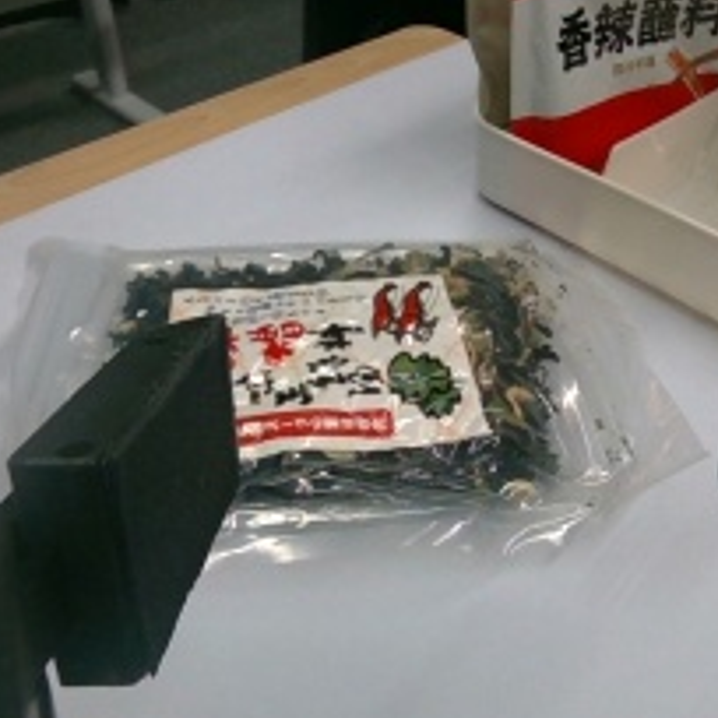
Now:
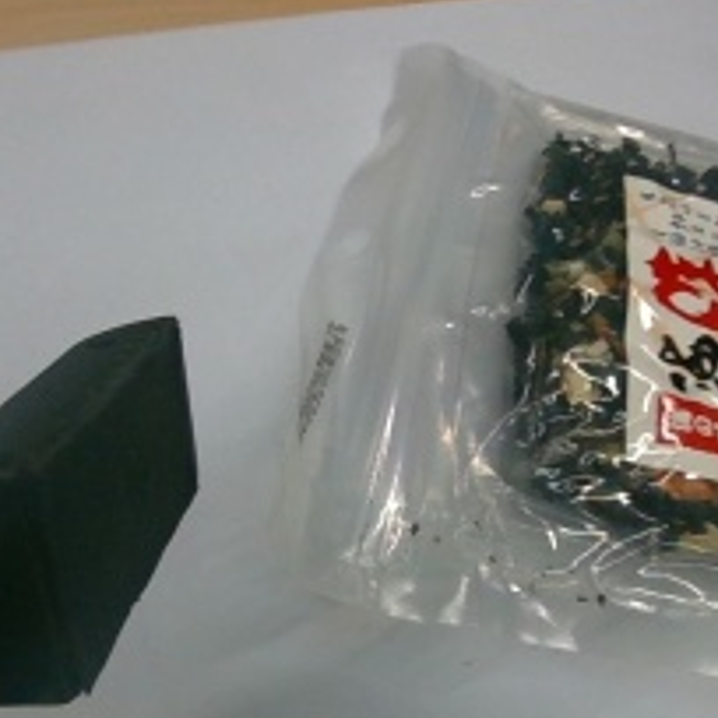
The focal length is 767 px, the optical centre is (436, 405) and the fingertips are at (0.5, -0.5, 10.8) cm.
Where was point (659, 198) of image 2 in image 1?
[197, 299]
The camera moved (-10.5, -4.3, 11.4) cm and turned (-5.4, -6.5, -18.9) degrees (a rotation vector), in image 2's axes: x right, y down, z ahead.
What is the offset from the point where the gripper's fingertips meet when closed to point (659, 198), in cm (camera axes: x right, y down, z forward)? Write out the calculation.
In image 1: (197, 299)
Lens distortion: small
Without the rotation = (197, 299) rotated by (5.4, 6.5, 18.9) degrees = (342, 171)
Parallax in x = 342 - 659 = -317 px
Pixels from centre = 342 - 436 = -94 px
Depth = (focal length * move right - pixels from centre * move ahead) / parallax = (767 * (-10.5) - (-94) * 11.4) / (-317) = (-8053.5 - (-1071.6)) / (-317) = -6981.9 / (-317) = 22.0 cm
Right of the camera = (x - centre x) * depth / focal length = (659 - 436) * 22.0 / 767 = 6.4 cm
Down from the camera = (y - centre y) * depth / focal length = (198 - 405) * 22.0 / 767 = -5.9 cm
From the fingertips = (right, down, depth) - fingertips = (6.4, -5.9, 22.0) - (0.5, -0.5, 10.8) = (5.9, -5.4, 11.2) cm
Between the fingers? no
